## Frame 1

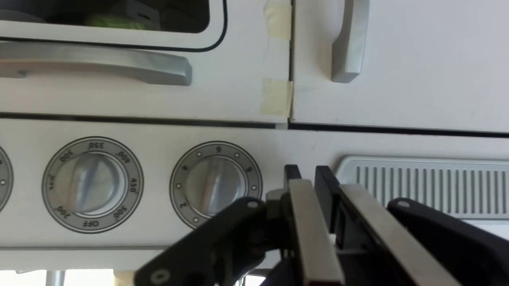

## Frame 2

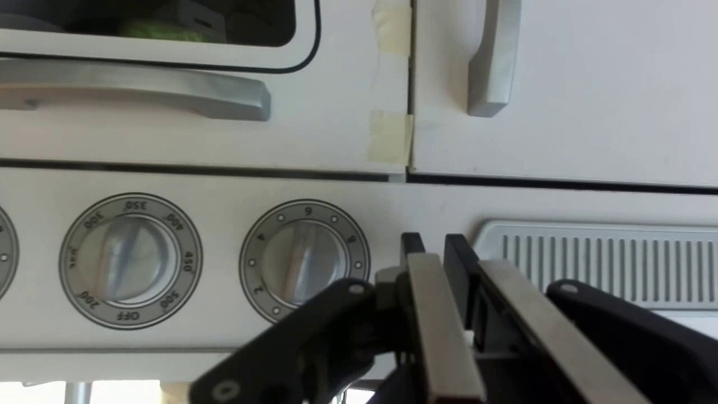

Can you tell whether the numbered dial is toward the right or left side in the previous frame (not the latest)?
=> left
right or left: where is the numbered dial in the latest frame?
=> left
